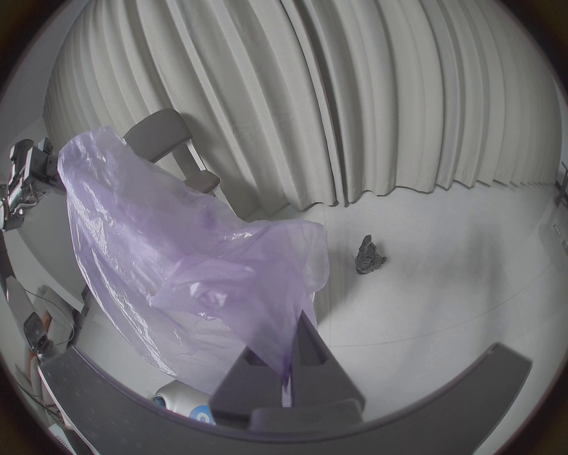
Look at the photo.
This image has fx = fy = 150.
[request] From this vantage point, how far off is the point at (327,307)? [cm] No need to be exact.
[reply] Estimated at 49 centimeters.
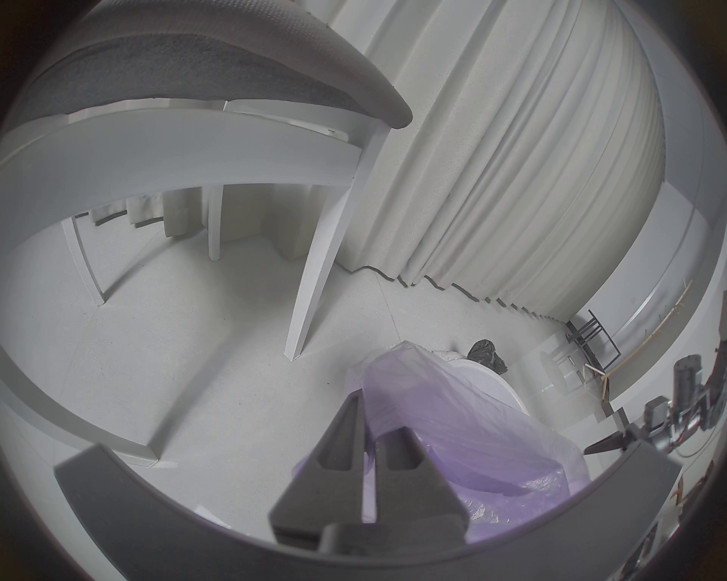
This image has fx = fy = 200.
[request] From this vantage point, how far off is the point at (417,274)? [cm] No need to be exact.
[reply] Estimated at 73 centimeters.
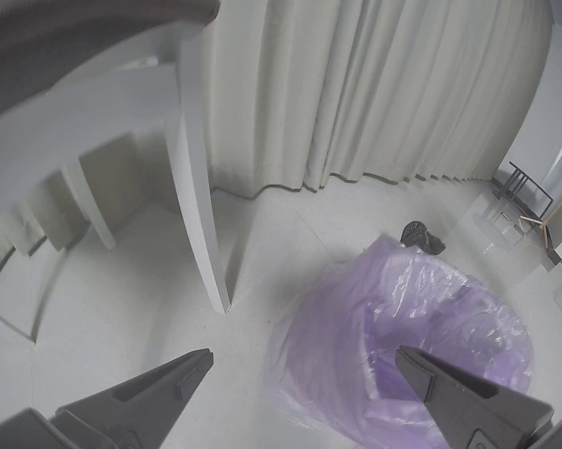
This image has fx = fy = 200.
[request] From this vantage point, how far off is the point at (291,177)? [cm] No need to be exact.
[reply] Estimated at 68 centimeters.
